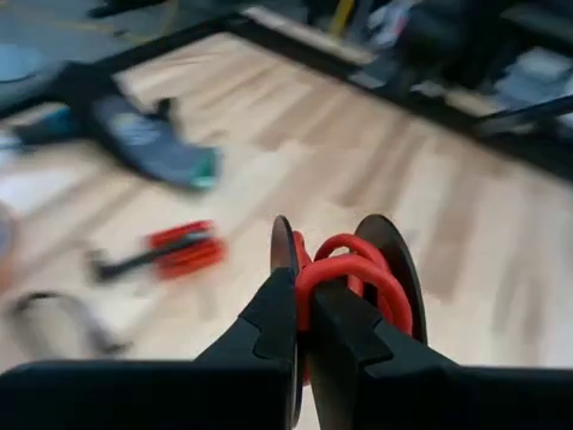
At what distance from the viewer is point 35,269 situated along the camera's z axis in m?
0.321

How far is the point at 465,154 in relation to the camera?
0.640 m

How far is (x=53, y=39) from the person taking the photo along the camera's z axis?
2256 millimetres

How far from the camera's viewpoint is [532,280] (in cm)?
47.1

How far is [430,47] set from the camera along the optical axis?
2.020 feet

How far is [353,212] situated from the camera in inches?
18.82

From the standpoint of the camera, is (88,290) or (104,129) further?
(104,129)

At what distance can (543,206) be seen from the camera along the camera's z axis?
588 mm

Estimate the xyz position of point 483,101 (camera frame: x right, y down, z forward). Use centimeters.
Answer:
(37.8, -21.9, 78.8)

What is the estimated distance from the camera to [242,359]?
5.8cm

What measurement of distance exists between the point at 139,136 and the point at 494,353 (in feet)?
1.436

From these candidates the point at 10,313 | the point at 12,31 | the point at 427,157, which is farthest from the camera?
the point at 12,31

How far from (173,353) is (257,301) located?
257 mm

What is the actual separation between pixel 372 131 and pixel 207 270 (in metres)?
0.376

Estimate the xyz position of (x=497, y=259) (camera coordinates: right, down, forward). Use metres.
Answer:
(0.248, 0.053, 0.482)

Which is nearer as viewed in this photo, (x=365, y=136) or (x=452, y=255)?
(x=452, y=255)

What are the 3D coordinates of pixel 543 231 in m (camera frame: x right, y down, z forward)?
(0.338, 0.023, 0.544)

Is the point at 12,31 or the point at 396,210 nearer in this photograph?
the point at 396,210

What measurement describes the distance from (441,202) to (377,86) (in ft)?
0.882

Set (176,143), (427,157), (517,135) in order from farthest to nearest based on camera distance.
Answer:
1. (517,135)
2. (427,157)
3. (176,143)

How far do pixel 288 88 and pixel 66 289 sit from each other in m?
0.480

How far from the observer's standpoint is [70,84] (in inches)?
17.06

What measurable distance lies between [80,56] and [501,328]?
250.0cm
